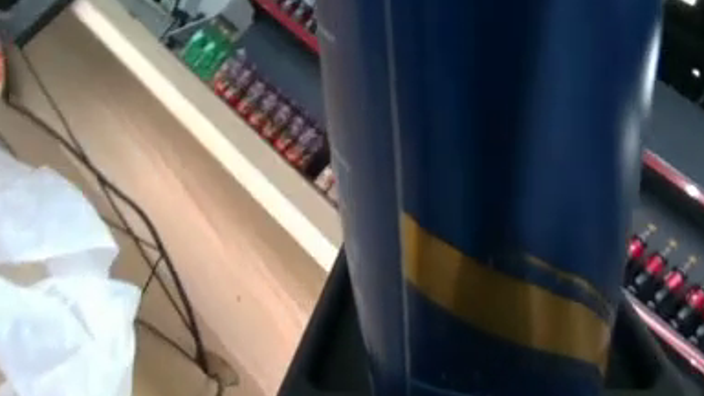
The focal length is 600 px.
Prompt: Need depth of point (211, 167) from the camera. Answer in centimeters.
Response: 62.5 centimeters.

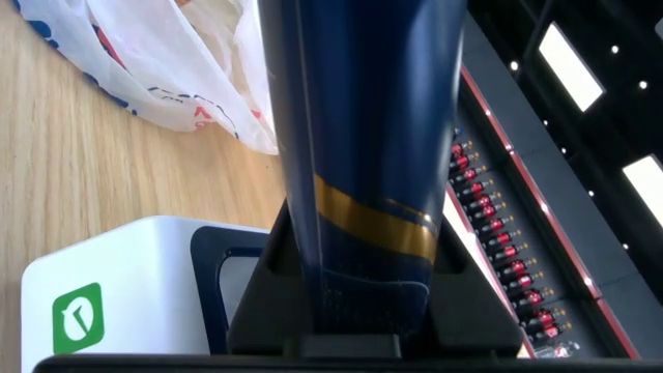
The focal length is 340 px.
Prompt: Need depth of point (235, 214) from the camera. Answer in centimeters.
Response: 26.4 centimeters.

